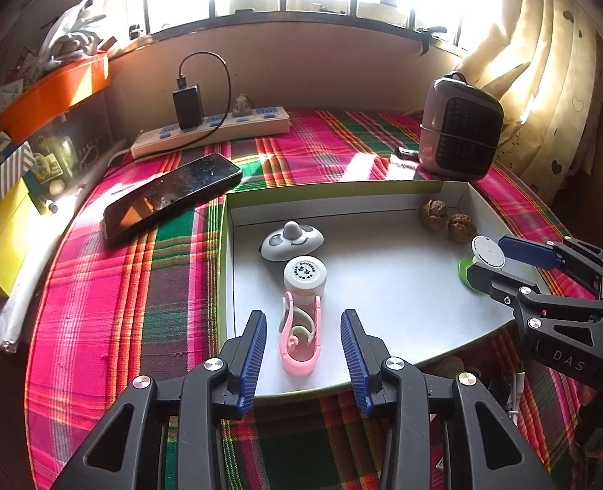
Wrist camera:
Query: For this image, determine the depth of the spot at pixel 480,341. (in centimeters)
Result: Roughly 11cm from the viewpoint.
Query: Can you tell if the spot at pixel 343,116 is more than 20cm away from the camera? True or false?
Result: true
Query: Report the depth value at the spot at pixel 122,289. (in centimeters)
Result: I'd estimate 16cm.
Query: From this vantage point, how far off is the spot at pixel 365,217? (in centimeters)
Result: About 21cm from the camera.
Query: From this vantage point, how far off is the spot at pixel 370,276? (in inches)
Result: Depth: 7in.
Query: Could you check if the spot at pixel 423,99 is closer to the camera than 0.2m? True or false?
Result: false
